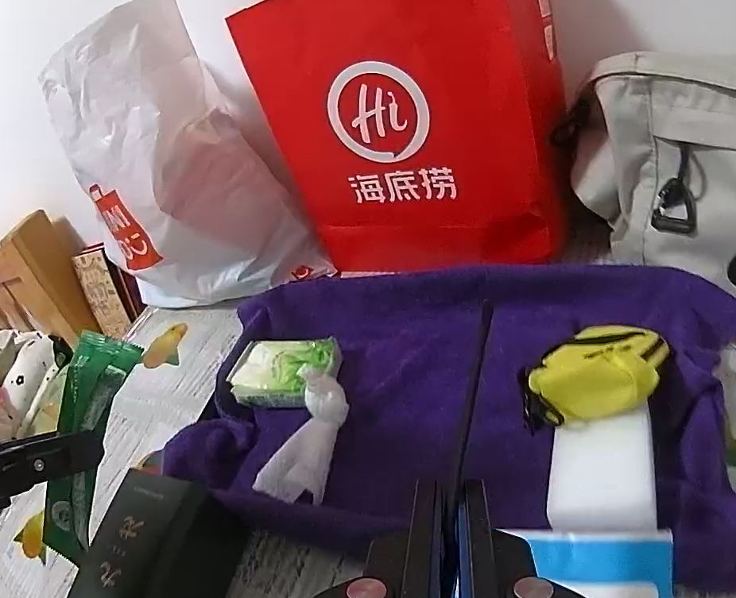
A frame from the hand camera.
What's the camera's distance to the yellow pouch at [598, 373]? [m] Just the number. 0.205
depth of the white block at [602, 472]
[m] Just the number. 0.195
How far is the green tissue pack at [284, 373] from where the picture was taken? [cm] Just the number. 35.0
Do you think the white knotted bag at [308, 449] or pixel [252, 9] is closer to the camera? white knotted bag at [308, 449]
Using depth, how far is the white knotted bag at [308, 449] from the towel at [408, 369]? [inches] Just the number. 3.7
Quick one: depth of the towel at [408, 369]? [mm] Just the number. 346
